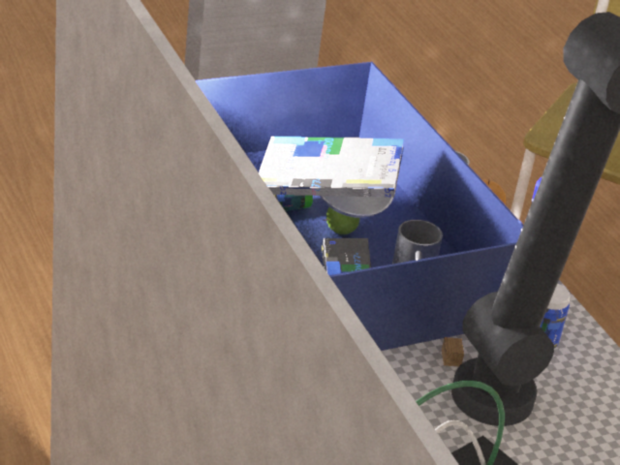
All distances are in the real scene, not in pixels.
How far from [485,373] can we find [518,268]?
0.620 ft

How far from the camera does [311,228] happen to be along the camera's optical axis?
2.423 metres

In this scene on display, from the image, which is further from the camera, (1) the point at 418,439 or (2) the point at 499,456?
(2) the point at 499,456

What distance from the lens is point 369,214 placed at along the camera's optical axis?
233.7 cm

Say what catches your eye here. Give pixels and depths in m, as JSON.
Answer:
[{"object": "book", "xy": [332, 166], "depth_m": 2.326}]

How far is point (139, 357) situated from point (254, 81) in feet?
1.967

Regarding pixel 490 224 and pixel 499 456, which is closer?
pixel 499 456

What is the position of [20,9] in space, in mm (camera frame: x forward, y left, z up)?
(4786, 1010, 780)

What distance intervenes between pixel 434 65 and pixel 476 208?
2.545m

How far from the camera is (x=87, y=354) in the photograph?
2.523m

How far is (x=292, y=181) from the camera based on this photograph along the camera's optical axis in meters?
2.295

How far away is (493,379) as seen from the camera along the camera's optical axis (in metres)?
2.040

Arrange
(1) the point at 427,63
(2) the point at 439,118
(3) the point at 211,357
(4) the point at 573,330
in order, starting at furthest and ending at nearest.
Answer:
(1) the point at 427,63, (2) the point at 439,118, (4) the point at 573,330, (3) the point at 211,357

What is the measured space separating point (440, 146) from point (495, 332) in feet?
1.672

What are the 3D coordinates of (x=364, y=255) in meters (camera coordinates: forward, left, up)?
(2.154, -0.086, -0.036)

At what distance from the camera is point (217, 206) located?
5.715 feet

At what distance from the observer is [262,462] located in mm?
1722

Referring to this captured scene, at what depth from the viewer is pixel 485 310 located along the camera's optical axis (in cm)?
202.5
